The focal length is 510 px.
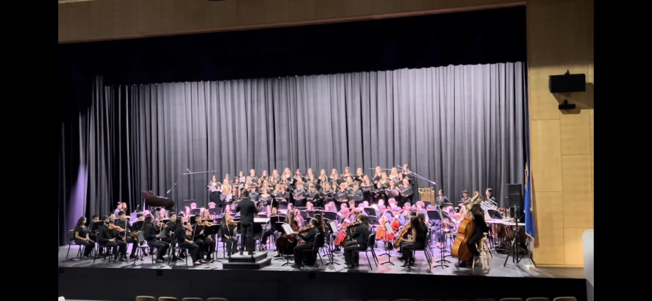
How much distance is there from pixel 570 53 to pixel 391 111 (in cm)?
557

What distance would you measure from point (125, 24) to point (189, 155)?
4.88 meters

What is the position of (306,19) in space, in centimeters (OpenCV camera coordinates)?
(-44, -296, 1166)

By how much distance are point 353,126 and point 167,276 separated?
7262 mm

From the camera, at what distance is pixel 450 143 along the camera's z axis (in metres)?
14.3

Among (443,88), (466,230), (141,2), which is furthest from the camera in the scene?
(443,88)

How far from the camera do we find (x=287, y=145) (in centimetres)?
1552

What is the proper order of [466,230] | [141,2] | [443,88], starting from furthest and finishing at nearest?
[443,88] > [141,2] > [466,230]

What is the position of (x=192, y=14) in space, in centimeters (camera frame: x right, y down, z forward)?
(-311, -316, 1200)

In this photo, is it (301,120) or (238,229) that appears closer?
(238,229)

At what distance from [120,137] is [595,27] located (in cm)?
1572

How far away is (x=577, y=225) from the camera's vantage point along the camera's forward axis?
10094 mm

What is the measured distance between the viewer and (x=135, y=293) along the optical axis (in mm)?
10062

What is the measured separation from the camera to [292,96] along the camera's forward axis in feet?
50.6

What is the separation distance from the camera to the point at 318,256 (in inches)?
435

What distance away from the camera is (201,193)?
15.8m

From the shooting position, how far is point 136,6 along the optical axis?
12211 mm

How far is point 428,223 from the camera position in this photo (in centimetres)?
1138

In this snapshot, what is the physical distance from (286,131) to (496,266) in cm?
778

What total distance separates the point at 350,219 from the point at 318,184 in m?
2.89

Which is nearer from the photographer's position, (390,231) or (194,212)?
(390,231)

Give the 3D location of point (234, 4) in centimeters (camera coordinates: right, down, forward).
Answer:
(-210, -337, 1188)

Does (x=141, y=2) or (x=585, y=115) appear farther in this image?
(x=141, y=2)
